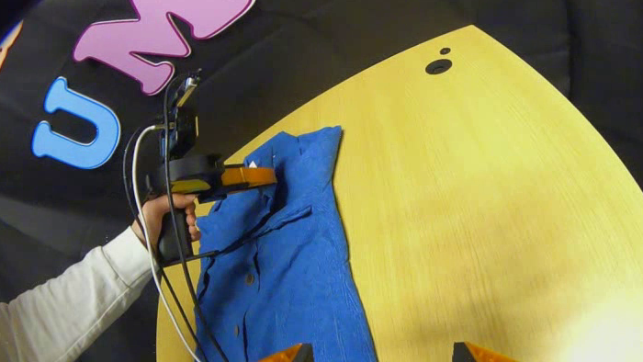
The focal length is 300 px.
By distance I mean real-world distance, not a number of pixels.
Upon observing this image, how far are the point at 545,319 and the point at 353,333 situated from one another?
0.220 metres

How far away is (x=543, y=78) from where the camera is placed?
0.322 meters

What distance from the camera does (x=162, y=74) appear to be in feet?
1.799

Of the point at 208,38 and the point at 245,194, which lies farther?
the point at 245,194

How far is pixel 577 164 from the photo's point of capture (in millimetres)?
237

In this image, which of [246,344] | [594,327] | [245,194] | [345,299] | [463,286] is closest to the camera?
[594,327]

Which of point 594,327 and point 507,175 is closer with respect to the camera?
point 594,327

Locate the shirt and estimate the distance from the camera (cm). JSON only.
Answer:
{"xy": [297, 296], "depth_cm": 39.0}

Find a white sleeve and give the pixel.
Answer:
(49,314)

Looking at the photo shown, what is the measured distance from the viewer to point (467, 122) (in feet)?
1.238

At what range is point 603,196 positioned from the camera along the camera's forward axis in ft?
0.654

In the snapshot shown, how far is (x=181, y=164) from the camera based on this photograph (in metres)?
0.326

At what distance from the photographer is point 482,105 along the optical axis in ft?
1.232

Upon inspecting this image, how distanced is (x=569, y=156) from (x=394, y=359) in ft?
1.101

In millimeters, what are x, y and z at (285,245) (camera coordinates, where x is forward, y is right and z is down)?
(466, -61, 118)

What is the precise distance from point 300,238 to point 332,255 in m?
0.083

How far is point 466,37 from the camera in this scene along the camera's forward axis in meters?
0.495

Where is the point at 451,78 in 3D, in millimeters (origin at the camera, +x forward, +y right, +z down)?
(452, 216, -214)

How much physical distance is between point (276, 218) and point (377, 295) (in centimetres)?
25.1
